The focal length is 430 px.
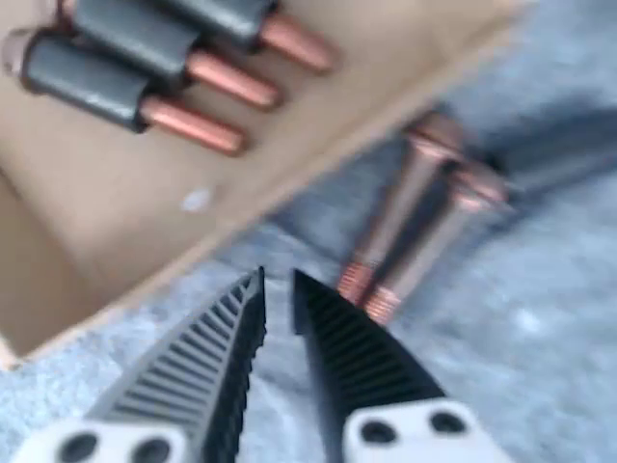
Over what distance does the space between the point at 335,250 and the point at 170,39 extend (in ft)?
0.264

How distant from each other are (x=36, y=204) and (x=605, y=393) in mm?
202

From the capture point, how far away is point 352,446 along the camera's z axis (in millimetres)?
70

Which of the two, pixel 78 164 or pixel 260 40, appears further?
pixel 78 164

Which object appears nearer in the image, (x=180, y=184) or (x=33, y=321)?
(x=33, y=321)

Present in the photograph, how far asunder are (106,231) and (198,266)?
3.5cm

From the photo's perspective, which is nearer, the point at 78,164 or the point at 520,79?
the point at 520,79

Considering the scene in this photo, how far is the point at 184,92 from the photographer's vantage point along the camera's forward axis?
0.142 m

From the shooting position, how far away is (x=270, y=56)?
137 mm

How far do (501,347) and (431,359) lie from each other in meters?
0.023

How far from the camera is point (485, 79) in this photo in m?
0.131

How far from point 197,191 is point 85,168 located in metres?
0.040

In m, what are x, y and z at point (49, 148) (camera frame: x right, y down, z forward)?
(-0.089, -0.029, 0.151)

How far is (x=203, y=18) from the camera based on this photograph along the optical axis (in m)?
0.125

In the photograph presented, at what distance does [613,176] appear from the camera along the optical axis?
5.13 inches

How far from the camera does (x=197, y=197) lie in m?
0.147

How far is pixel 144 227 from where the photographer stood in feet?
0.496

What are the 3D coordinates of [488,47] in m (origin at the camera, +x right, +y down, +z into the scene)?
(0.041, -0.041, 0.098)

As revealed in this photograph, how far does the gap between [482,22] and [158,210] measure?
0.369 feet

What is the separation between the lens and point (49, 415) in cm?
17.0

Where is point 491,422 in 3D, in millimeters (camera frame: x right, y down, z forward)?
(61, 64, 146)
